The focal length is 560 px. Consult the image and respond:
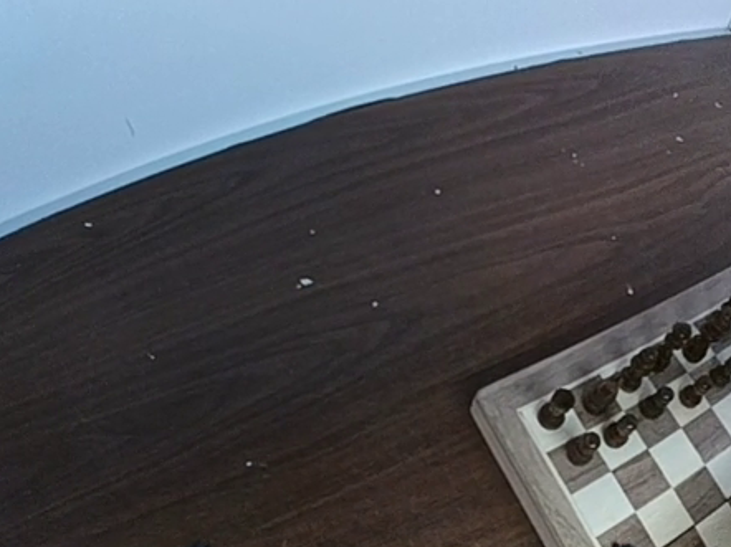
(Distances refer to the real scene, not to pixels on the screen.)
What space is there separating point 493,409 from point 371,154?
26.4cm

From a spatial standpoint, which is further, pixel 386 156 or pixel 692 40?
pixel 692 40

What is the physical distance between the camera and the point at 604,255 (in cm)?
42.4

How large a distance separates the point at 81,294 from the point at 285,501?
239 mm

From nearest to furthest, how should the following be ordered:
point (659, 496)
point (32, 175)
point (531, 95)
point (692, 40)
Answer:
point (659, 496) < point (32, 175) < point (531, 95) < point (692, 40)

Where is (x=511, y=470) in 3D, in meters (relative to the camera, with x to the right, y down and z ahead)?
(0.087, 0.118, 0.311)

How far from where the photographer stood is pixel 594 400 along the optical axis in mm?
313

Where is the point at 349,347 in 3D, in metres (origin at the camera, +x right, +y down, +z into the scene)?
(-0.011, 0.051, 0.384)

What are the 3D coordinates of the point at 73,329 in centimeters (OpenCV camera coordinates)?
(-23.0, 4.2, 39.7)

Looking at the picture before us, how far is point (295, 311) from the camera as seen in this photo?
0.40 m

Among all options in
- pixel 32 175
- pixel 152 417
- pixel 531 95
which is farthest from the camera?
pixel 531 95

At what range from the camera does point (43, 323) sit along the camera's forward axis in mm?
402

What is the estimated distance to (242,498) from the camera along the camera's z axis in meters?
0.32

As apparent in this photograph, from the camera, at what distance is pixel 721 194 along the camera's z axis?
46.5cm

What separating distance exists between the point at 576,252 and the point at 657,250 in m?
0.08

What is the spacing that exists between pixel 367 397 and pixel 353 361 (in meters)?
0.03

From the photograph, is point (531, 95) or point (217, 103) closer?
point (217, 103)

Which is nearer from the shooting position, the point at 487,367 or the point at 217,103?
the point at 487,367

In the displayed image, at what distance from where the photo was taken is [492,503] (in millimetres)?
317

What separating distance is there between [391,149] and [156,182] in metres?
0.22

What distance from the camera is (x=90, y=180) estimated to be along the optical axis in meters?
0.50

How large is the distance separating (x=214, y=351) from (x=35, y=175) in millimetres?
268

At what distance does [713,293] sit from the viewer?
1.216ft
